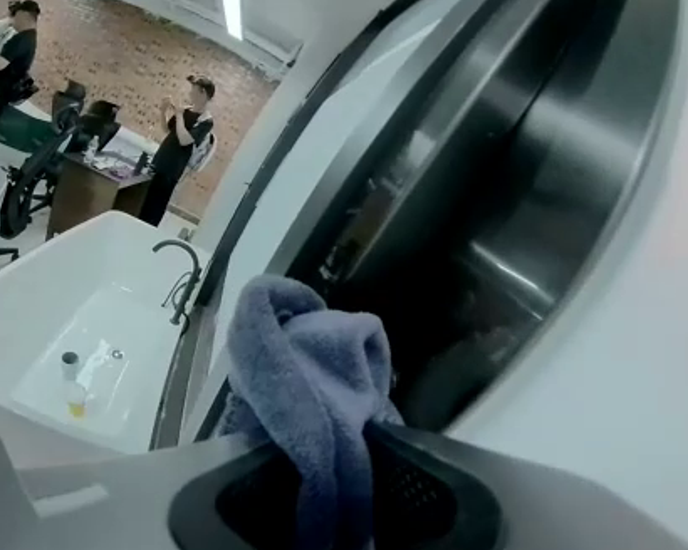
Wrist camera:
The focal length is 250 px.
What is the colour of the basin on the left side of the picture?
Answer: White
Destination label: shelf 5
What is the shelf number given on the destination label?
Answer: Shelf 5
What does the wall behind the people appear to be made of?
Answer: Brick
Does the point at x=396, y=165 lie farther from the camera than the point at x=336, y=394? Reply YES or NO.
Answer: YES
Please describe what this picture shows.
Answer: A gripper holds a piece of cloth in front of the opening of a machine with a metallic interior, with a sink and people in a room to the left.
